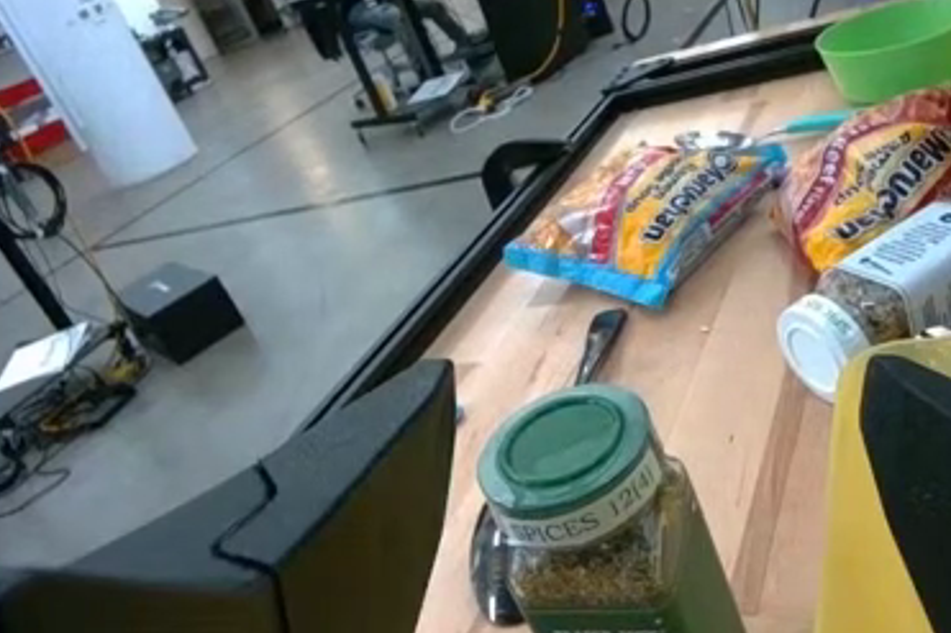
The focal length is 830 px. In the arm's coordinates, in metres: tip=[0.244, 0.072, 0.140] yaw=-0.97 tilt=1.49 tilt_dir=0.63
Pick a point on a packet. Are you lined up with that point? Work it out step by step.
Packet: at (636, 224)
Spot straight below the gripper: below the picture
Error right in the picture ≈ -0.026 m
Error up in the picture ≈ 0.338 m
Picture right, in the arm's axes = (cos(yaw), sin(yaw)) = (cos(-0.97), sin(-0.97)) = (0.565, -0.825)
Picture up, in the arm's axes = (-sin(yaw), cos(yaw)) = (0.825, 0.565)
Move = error right · picture right + error up · picture up = -0.026 · (0.565, -0.825) + 0.338 · (0.825, 0.565) = (0.264, 0.212) m
New position = tip + move = (0.244, 0.072) + (0.264, 0.212) = (0.508, 0.284) m
Distance to move = √(0.264² + 0.212²) = 0.339 m
Lined up (within 0.02 m)? 0.339 ≥ 0.02, so no
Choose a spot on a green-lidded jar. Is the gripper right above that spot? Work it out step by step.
Green-lidded jar: at (619, 585)
Spot straight below the gripper: below the picture
Error right in the picture ≈ -0.035 m
Error up in the picture ≈ 0.057 m
Picture right, in the arm's axes = (cos(yaw), sin(yaw)) = (cos(-0.97), sin(-0.97)) = (0.565, -0.825)
Picture up, in the arm's axes = (-sin(yaw), cos(yaw)) = (0.825, 0.565)
Move = error right · picture right + error up · picture up = -0.035 · (0.565, -0.825) + 0.057 · (0.825, 0.565) = (0.027, 0.061) m
New position = tip + move = (0.244, 0.072) + (0.027, 0.061) = (0.271, 0.133) m
Distance to move = √(0.027² + 0.061²) = 0.067 m
Lined up (within 0.02 m)? 0.067 ≥ 0.02, so no
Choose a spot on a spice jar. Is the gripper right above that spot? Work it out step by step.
Spice jar: at (939, 275)
Spot straight below the gripper: below the picture
Error right in the picture ≈ 0.092 m
Error up in the picture ≈ 0.201 m
Picture right, in the arm's axes = (cos(yaw), sin(yaw)) = (cos(-0.97), sin(-0.97)) = (0.565, -0.825)
Picture up, in the arm's axes = (-sin(yaw), cos(yaw)) = (0.825, 0.565)
Move = error right · picture right + error up · picture up = 0.092 · (0.565, -0.825) + 0.201 · (0.825, 0.565) = (0.218, 0.038) m
New position = tip + move = (0.244, 0.072) + (0.218, 0.038) = (0.462, 0.110) m
Distance to move = √(0.218² + 0.038²) = 0.221 m
Lined up (within 0.02 m)? 0.221 ≥ 0.02, so no
